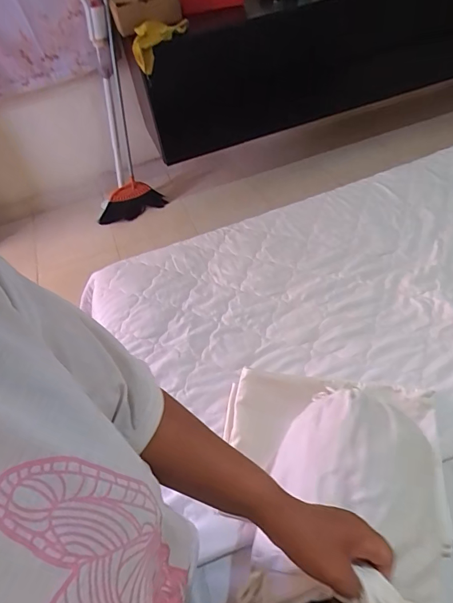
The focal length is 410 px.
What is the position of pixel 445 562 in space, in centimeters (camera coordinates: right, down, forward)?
(33.4, 40.0, 62.7)

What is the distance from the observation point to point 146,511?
0.761ft

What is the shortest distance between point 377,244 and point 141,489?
0.975m

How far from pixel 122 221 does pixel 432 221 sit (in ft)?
4.799

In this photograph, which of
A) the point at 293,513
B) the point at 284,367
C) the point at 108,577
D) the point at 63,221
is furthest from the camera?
the point at 63,221

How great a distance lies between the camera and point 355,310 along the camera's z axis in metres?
0.933

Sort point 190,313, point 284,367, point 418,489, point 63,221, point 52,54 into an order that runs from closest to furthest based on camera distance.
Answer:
1. point 418,489
2. point 284,367
3. point 190,313
4. point 52,54
5. point 63,221

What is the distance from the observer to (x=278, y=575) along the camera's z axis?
1.438 ft

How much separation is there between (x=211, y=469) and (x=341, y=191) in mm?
1074

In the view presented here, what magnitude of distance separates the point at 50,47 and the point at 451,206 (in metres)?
1.585

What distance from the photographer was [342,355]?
0.862m

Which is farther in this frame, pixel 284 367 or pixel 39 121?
pixel 39 121

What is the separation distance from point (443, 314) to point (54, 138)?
1.760 meters

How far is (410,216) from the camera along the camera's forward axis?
1188mm

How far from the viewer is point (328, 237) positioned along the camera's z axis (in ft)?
3.620

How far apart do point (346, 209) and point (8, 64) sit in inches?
57.59

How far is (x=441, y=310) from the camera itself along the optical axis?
0.902 m

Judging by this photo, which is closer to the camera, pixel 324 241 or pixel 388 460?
pixel 388 460

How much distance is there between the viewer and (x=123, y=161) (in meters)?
2.058

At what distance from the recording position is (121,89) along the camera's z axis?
1785 mm

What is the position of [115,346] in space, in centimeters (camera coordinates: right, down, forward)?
(-10.2, 4.1, 37.7)

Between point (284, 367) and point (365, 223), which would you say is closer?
point (284, 367)

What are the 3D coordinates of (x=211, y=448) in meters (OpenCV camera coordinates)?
(-0.015, 0.143, 0.400)
